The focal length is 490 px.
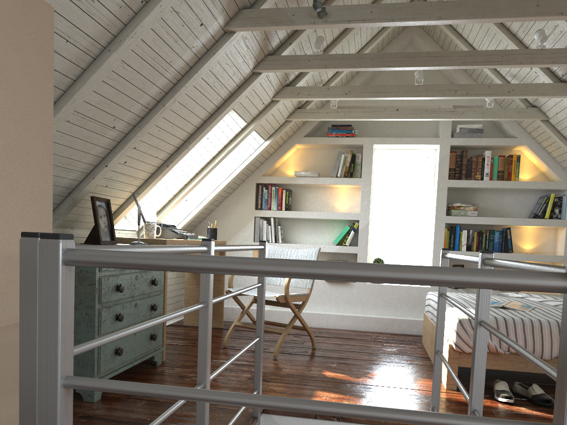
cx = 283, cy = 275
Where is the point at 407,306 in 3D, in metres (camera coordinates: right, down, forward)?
(1.18, 0.29, 4.64)

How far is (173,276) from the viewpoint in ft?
15.3

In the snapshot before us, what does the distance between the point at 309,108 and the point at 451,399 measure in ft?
9.51

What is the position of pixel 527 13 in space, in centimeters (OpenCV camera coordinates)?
(110, -118, 218)

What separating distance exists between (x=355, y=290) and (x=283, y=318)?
75cm

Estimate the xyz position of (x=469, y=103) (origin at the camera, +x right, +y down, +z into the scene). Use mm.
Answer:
(1695, -1571, 4429)

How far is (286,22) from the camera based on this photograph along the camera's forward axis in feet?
7.79

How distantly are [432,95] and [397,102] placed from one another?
1187 millimetres

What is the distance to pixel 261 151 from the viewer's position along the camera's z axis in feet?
14.2

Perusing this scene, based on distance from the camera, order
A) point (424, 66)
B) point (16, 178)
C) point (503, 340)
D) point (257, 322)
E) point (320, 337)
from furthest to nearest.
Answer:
point (320, 337) → point (424, 66) → point (257, 322) → point (16, 178) → point (503, 340)

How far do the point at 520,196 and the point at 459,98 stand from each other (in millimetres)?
1626

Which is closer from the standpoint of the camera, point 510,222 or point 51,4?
point 51,4

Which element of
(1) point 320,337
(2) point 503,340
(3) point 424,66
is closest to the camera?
(2) point 503,340

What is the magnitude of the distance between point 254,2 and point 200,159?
1473 mm

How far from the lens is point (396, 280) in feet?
1.86

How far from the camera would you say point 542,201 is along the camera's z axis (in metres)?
4.40

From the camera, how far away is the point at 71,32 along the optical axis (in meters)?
1.78

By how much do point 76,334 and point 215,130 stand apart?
1.99 m

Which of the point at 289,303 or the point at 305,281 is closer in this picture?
the point at 289,303

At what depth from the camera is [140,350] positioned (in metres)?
2.82

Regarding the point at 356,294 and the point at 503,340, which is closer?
the point at 503,340

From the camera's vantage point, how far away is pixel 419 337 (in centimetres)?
444

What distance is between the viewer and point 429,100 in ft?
14.7
